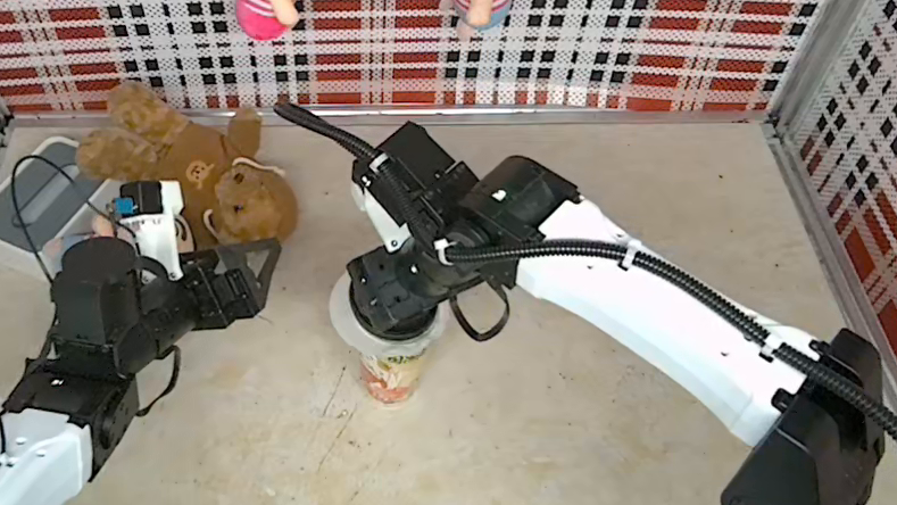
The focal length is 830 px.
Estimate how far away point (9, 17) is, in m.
1.141
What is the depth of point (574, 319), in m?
0.562
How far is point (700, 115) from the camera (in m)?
1.277
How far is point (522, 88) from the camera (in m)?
1.282
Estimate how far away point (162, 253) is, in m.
0.749
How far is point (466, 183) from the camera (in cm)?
63.3
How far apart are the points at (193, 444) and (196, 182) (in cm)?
32.7
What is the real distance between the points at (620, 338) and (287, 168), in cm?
61.2
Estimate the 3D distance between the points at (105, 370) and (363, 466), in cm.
35.9
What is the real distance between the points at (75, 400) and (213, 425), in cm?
34.5
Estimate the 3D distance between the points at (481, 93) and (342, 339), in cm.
60.3
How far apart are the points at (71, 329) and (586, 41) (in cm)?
86.0
